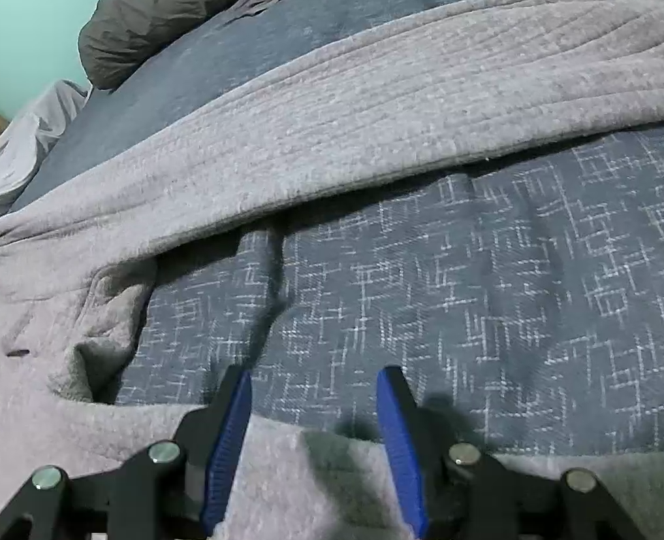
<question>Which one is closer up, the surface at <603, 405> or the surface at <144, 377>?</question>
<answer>surface at <603, 405></answer>
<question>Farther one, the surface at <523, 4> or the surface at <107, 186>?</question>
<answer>surface at <107, 186></answer>
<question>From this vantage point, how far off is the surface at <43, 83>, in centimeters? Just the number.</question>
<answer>120.3</answer>
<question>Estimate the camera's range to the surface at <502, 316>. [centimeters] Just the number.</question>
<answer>14.1</answer>
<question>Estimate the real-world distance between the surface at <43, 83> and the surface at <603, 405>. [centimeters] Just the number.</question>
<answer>187.0</answer>
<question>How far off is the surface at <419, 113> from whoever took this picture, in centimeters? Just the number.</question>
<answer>20.0</answer>
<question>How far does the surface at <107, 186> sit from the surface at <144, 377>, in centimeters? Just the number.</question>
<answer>20.0</answer>
